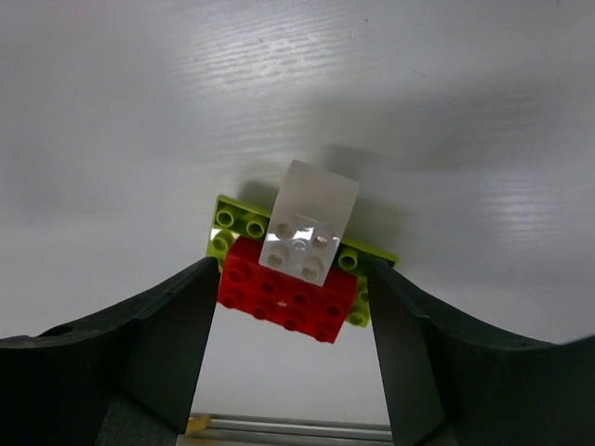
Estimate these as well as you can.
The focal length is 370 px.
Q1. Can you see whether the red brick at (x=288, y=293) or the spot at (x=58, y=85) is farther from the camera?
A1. That would be the spot at (x=58, y=85).

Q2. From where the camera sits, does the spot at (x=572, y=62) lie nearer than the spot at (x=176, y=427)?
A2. No

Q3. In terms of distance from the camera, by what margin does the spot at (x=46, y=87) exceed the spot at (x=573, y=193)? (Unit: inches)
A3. Around 1.1 in deeper.

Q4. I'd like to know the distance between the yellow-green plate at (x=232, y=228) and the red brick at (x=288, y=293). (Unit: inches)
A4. About 1.7 in.

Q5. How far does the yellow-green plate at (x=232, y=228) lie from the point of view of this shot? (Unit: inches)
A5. Somewhere near 7.3 in.

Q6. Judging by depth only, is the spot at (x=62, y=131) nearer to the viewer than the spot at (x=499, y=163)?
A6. No

